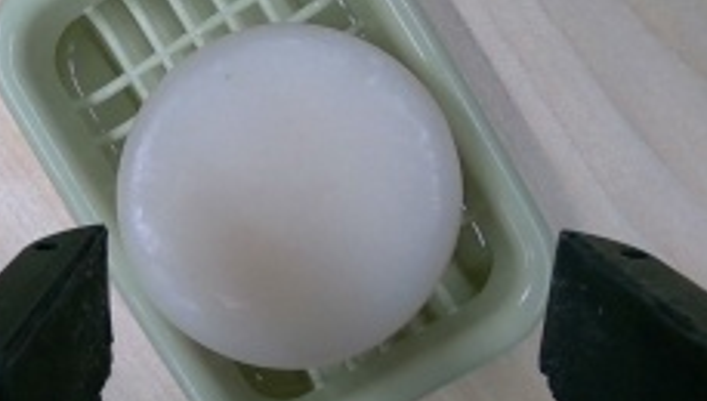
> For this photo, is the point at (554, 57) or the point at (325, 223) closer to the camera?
the point at (325, 223)
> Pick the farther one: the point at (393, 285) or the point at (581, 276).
the point at (393, 285)
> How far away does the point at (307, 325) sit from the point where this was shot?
about 0.125 m
